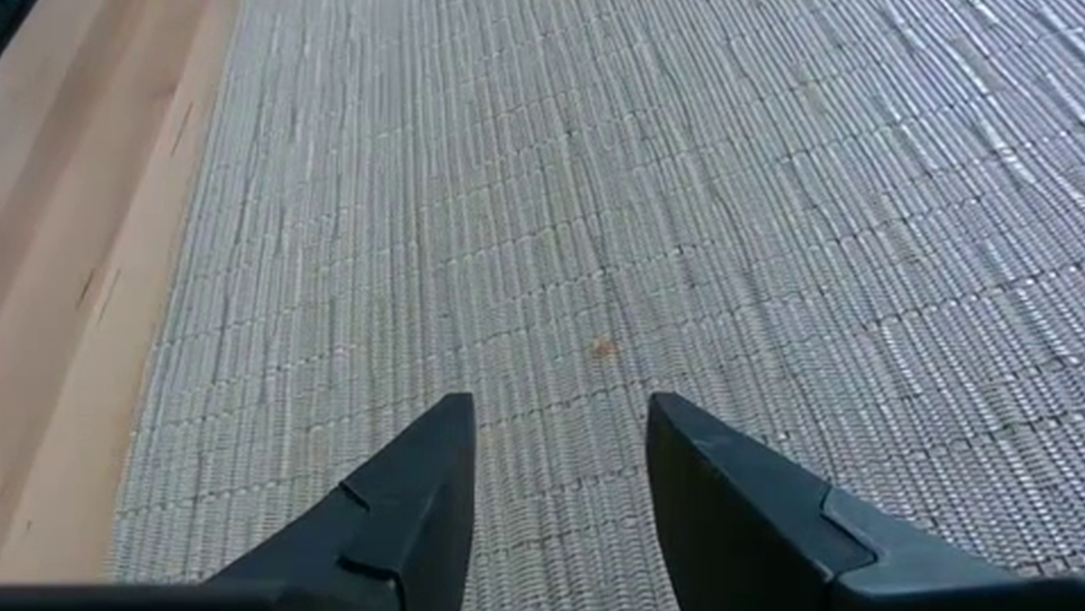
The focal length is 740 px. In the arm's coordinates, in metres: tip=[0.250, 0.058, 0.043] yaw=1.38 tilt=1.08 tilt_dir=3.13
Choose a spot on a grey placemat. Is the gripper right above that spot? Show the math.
Grey placemat: pixel (775, 160)
Where the gripper would land: (642, 557)
Error right in the picture ~ 0.048 m
Error up in the picture ~ 0.100 m
Picture right, in the arm's axes = (cos(yaw), sin(yaw)) = (cos(1.38), sin(1.38)) = (0.190, 0.982)
Picture up, in the arm's axes = (-sin(yaw), cos(yaw)) = (-0.982, 0.190)
Move = error right * picture right + error up * picture up = 0.048 * (0.190, 0.982) + 0.100 * (-0.982, 0.190) = (-0.089, 0.066) m
Goal = tip + move = (0.250, 0.058) + (-0.089, 0.066) = (0.161, 0.124) m
Length of the move = sqrt((-0.089)**2 + 0.066**2) = 0.111 m
Lined up (within 0.02 m)? 0.111 >= 0.02, so no
